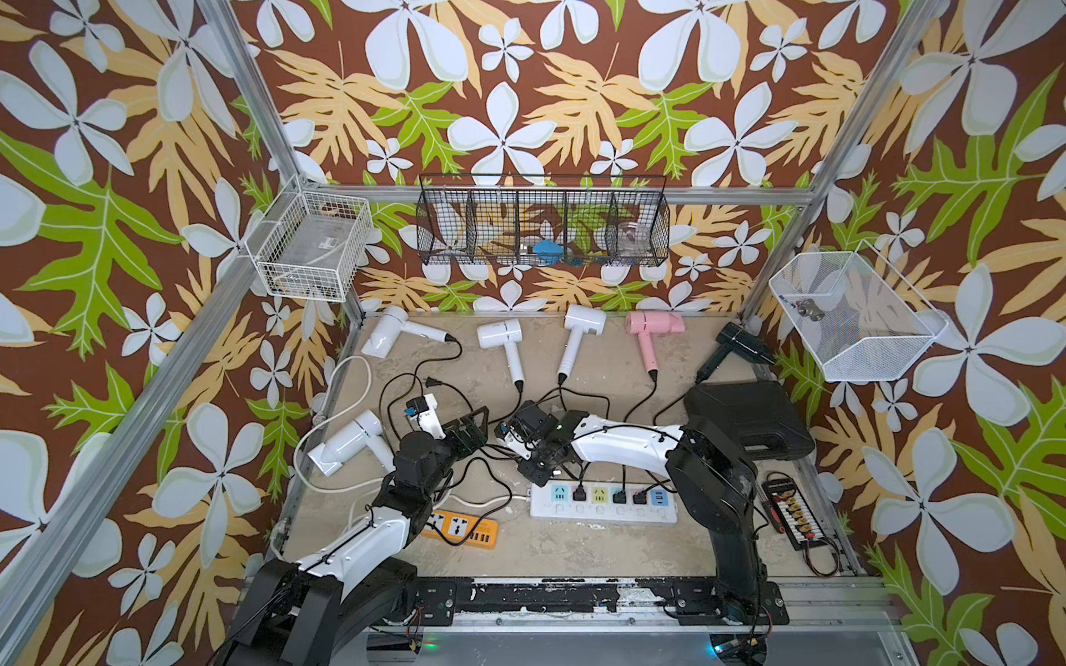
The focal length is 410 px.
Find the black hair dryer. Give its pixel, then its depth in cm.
(737, 338), 110.9 cm
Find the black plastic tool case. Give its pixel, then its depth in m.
(770, 427), 0.919 m
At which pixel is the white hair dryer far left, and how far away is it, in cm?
(392, 321), 114.2 cm
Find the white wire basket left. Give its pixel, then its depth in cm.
(312, 247), 86.5 cm
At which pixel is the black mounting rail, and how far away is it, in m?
(696, 603), 0.756 m
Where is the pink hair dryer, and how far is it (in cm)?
(643, 323), 113.6 cm
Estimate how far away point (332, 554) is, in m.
0.490
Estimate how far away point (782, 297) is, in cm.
91.9
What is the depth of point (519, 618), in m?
0.746
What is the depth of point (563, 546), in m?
0.824
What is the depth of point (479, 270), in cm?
115.5
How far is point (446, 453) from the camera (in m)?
0.748
